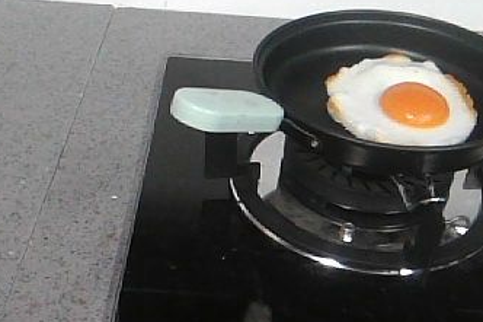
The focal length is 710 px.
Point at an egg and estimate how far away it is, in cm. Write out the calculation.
Position in the image: (396, 99)
Opposite edges: (328, 99), (472, 99)
Apparent size = 472 − 328 = 144 px
True size ≈ 8.7 cm
Depth = focal length × true size ÷ apparent size = 710 × 8.7 ÷ 144 = 42.9 cm
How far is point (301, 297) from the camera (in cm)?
39.9
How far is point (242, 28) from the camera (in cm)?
66.9
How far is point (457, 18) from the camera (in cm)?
68.2
